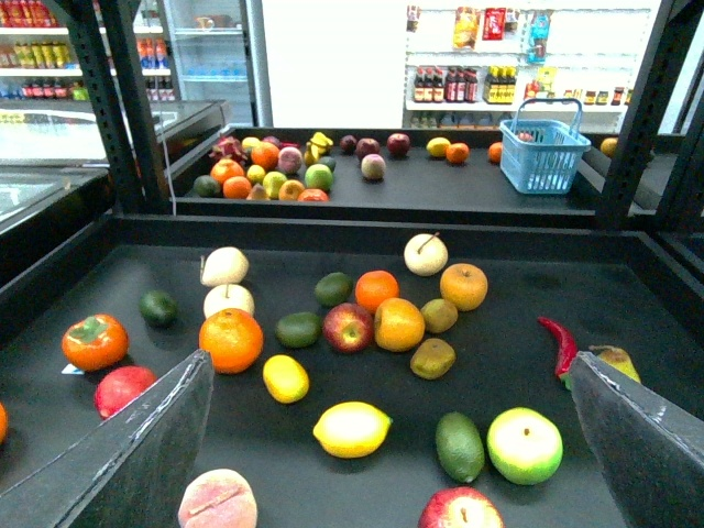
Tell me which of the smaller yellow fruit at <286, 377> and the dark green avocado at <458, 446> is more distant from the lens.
the smaller yellow fruit
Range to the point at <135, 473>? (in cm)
~7.1 cm
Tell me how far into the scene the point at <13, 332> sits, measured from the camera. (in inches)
~29.8 in
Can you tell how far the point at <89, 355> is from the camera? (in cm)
~65.3 cm
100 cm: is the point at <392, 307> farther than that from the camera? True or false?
false
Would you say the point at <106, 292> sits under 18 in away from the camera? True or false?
false
